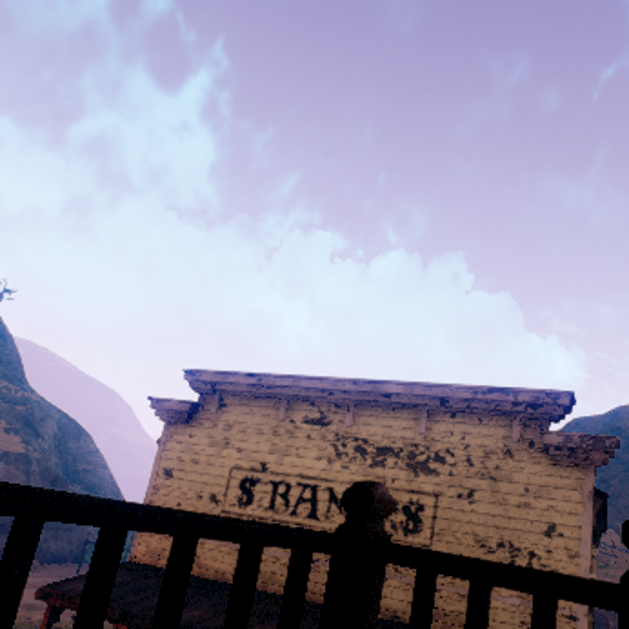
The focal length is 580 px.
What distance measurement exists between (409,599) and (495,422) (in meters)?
3.80

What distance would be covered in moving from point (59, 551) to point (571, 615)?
40245 mm

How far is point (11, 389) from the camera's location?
190ft

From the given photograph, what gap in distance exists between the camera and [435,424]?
11.7m

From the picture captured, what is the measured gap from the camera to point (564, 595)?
1390mm

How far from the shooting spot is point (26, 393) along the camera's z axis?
59560mm

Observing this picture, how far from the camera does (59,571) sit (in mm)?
37354

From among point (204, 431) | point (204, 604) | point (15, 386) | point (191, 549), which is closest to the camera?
point (191, 549)

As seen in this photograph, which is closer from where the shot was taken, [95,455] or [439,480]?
[439,480]

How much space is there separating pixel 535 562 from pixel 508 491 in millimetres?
1344

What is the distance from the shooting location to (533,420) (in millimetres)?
10875

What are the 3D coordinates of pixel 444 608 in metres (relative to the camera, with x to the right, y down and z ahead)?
(2.45, 5.51, 10.23)

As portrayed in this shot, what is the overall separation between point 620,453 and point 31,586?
47.8 m

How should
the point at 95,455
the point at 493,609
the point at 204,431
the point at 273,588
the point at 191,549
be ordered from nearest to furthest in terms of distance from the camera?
the point at 191,549
the point at 493,609
the point at 273,588
the point at 204,431
the point at 95,455

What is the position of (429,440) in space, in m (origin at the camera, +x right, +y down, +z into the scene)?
(2.41, 2.64, 11.63)

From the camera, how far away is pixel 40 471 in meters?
44.9

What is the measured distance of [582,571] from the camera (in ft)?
31.0

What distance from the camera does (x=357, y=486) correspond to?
2.04 meters

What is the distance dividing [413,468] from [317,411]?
2.65 meters

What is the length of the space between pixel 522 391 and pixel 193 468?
7878mm

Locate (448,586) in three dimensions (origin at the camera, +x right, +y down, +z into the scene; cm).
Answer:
(254, 515, 1035)

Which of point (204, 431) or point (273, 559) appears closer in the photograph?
point (273, 559)

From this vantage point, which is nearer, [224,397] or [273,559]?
[273,559]
